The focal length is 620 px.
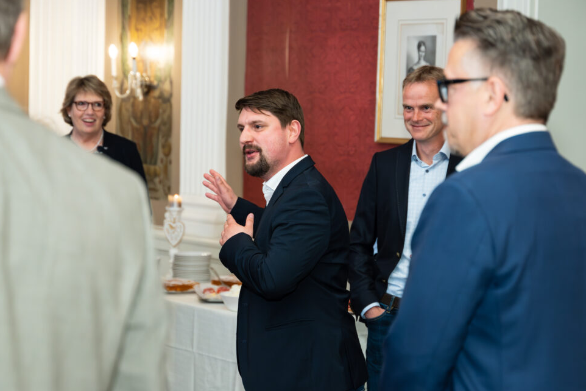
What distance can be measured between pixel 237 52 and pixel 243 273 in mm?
3402

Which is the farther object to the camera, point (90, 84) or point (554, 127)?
point (90, 84)

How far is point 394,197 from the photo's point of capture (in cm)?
245

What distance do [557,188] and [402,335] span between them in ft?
1.23

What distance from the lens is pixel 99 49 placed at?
5.91 meters

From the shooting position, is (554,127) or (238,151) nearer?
(554,127)

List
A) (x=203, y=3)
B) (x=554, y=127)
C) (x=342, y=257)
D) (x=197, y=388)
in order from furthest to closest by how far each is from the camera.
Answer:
(x=203, y=3), (x=197, y=388), (x=554, y=127), (x=342, y=257)

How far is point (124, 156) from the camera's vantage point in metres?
3.64

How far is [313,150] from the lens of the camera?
15.5ft

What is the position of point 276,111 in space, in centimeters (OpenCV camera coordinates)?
(-5, -28, 210)

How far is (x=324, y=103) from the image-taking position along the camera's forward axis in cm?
465

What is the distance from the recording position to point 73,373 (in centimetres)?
81

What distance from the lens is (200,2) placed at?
4836 millimetres

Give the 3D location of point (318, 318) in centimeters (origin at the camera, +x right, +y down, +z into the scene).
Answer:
(8, 37, 187)

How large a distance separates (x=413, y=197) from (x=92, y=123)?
6.61ft

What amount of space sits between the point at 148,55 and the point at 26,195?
5204 mm

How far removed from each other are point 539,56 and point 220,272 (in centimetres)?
382

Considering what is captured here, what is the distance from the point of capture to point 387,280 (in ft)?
7.84

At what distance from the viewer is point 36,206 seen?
762mm

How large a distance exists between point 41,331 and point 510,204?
2.47 feet

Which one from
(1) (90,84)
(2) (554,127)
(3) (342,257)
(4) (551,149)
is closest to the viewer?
(4) (551,149)

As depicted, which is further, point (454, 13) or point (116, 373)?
point (454, 13)

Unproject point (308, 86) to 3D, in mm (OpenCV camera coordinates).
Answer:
(118, -828, 4718)
